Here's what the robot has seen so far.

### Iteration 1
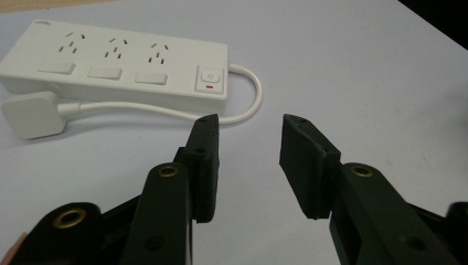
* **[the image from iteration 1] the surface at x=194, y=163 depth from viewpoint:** 79 millimetres

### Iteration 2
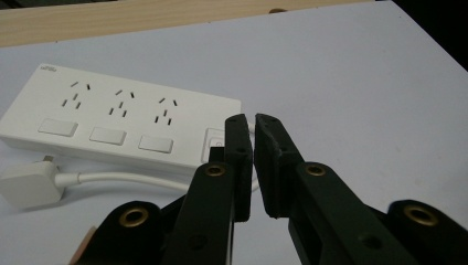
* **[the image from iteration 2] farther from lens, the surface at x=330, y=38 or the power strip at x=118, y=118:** The surface at x=330, y=38
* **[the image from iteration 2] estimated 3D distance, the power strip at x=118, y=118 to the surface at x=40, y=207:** 99 millimetres
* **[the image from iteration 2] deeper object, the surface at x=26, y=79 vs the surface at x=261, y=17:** The surface at x=261, y=17
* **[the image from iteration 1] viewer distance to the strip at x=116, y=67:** 239 millimetres
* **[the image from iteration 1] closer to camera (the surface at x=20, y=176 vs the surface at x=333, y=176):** The surface at x=333, y=176
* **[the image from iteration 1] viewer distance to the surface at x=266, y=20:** 367 millimetres
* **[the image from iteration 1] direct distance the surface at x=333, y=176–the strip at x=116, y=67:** 234 millimetres
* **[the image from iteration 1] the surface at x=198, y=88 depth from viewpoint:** 238 millimetres
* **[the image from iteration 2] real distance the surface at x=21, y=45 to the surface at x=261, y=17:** 332 millimetres
